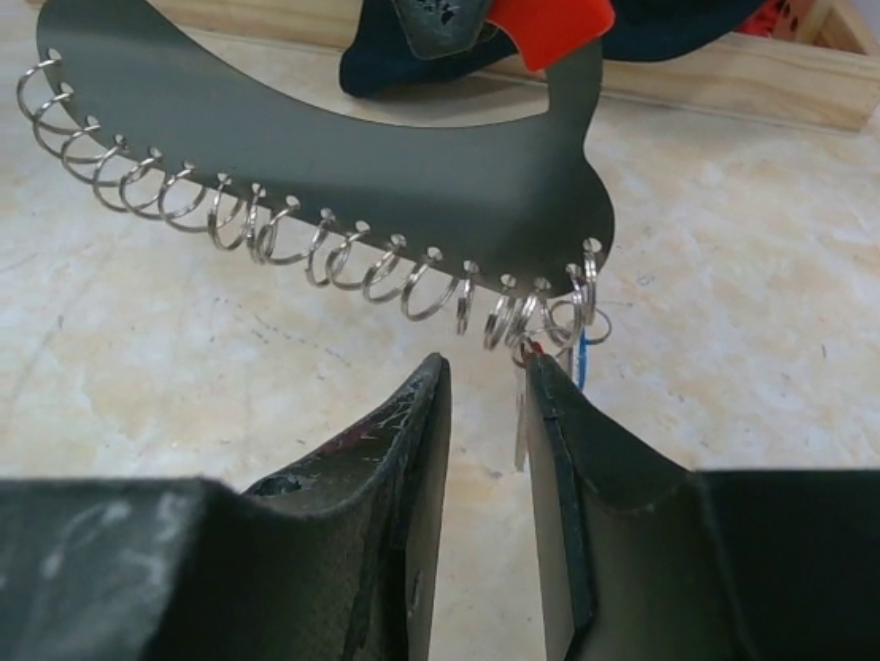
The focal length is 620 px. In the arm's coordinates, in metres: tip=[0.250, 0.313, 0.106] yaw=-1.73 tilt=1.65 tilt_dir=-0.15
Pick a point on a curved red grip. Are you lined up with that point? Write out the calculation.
Curved red grip: at (551, 5)
Spot straight below the gripper: (452, 533)
Offset right in the picture ≈ 0.000 m
Offset up in the picture ≈ 0.029 m
Picture right, in the arm's axes = (cos(yaw), sin(yaw)) = (cos(-1.73), sin(-1.73)) = (-0.159, -0.987)
Picture up, in the arm's axes = (-sin(yaw), cos(yaw)) = (0.987, -0.159)
Move = offset right * picture right + offset up * picture up = 0.000 * (-0.159, -0.987) + 0.029 * (0.987, -0.159) = (0.029, -0.005) m
New position = tip + move = (0.250, 0.313) + (0.029, -0.005) = (0.279, 0.308) m
Length of the move = sqrt(0.029^2 + (-0.005)^2) = 0.029 m
Lined up (within 0.02 m)? 0.029 >= 0.02, so no
